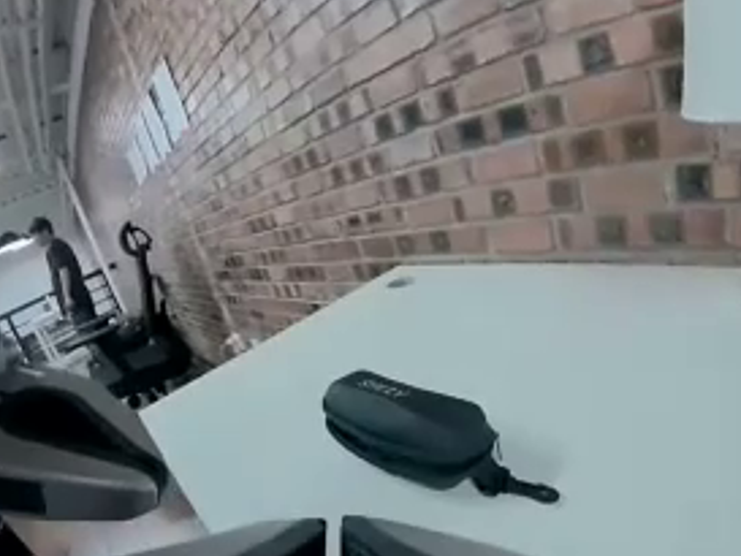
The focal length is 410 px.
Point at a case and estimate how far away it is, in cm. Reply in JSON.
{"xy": [411, 427], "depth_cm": 28.1}
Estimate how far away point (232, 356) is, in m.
2.136
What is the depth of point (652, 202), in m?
0.443
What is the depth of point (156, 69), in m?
1.408
